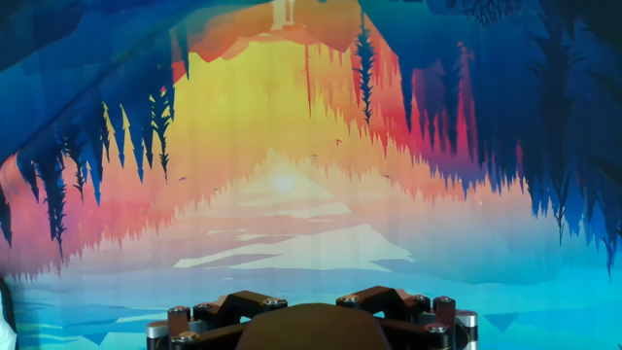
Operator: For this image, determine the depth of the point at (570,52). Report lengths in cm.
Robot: 44.2 cm
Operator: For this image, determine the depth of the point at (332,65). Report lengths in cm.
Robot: 43.9 cm
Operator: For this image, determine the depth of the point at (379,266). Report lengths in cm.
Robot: 44.8 cm
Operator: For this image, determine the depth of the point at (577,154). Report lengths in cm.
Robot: 44.5 cm
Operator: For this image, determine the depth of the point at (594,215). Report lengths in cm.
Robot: 44.7 cm
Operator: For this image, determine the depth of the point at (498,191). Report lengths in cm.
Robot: 44.5 cm
